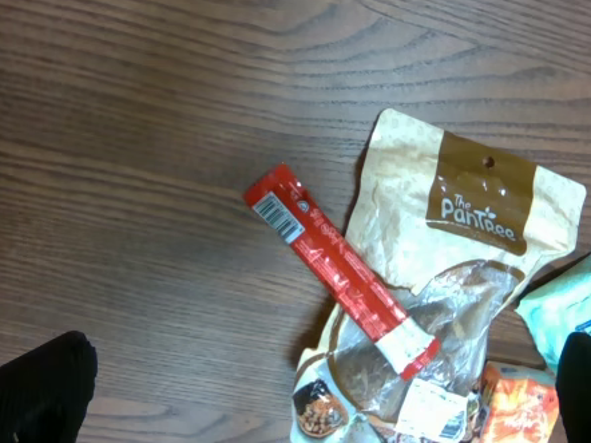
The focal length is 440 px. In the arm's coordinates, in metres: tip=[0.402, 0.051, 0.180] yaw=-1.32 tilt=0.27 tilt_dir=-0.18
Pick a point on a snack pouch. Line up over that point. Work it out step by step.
Snack pouch: pixel (465, 216)
Going straight down, the gripper lands at: (285, 197)
Offset right in the picture ≈ 0.109 m
Offset up in the picture ≈ -0.008 m
Picture right, in the arm's axes = (cos(yaw), sin(yaw)) = (cos(-1.32), sin(-1.32)) = (0.248, -0.969)
Picture up, in the arm's axes = (-sin(yaw), cos(yaw)) = (0.969, 0.248)
Move = offset right × picture right + offset up × picture up = 0.109 × (0.248, -0.969) + (-0.008) × (0.969, 0.248) = (0.019, -0.108) m
New position = tip + move = (0.402, 0.051) + (0.019, -0.108) = (0.421, -0.057) m
Distance to move = √(0.019² + (-0.108)²) = 0.110 m
Lined up before moving (within 0.02 m)? 0.110 ≥ 0.02, so no
